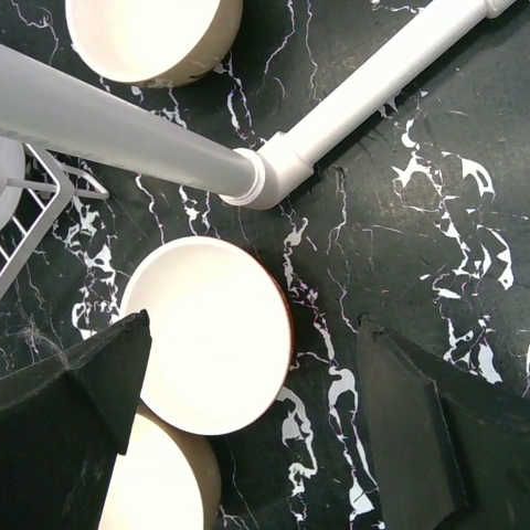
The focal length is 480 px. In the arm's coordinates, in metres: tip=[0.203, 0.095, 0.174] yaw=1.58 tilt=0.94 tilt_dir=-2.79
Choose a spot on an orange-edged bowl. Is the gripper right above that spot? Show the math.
Orange-edged bowl: pixel (209, 337)
Going straight down, the gripper lands at: (368, 294)
Error right in the image ≈ -0.100 m
Error up in the image ≈ -0.028 m
Image right, in the arm's axes = (cos(yaw), sin(yaw)) = (cos(1.58), sin(1.58)) = (-0.009, 1.000)
Image up, in the arm's axes = (-sin(yaw), cos(yaw)) = (-1.000, -0.009)
Move = error right × image right + error up × image up = -0.100 × (-0.009, 1.000) + (-0.028) × (-1.000, -0.009) = (0.029, -0.100) m
Target = tip + move = (0.203, 0.095) + (0.029, -0.100) = (0.232, -0.005) m
Distance to move = √(0.029² + (-0.100)²) = 0.104 m
Lined up (within 0.02 m)? 0.104 ≥ 0.02, so no
